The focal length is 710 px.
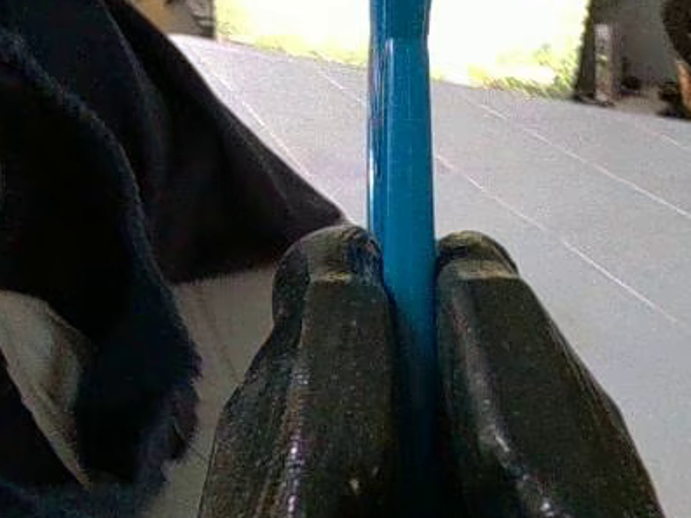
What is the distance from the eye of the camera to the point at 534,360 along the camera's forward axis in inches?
2.56

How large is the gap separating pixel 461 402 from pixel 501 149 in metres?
0.51

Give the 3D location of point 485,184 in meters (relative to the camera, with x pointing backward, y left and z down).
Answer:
(-0.494, -0.098, -0.053)

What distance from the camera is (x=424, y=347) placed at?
76 mm

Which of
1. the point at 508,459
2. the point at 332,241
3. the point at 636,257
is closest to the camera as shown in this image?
the point at 508,459

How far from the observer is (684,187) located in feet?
1.63

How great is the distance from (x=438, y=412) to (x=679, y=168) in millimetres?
526

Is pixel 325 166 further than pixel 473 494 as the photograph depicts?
Yes

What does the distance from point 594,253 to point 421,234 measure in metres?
0.35

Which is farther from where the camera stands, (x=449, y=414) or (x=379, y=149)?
(x=379, y=149)

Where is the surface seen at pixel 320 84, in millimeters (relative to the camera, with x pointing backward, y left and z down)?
(-694, 25, -171)

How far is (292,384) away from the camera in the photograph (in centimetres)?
6.2

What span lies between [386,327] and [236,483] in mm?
20

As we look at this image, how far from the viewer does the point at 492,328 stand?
2.70 inches

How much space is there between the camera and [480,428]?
6.0 cm

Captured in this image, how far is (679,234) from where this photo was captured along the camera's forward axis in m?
0.43

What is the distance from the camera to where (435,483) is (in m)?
0.07

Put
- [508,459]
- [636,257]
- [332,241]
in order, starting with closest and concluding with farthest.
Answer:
[508,459], [332,241], [636,257]

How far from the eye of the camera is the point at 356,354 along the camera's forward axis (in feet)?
0.21

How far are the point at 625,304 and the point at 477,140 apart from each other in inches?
9.57

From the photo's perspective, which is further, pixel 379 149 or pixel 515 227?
pixel 515 227

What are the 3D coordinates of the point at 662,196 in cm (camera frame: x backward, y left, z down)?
(-48.4, -21.8, -4.3)

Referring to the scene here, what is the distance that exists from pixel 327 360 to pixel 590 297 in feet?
1.07
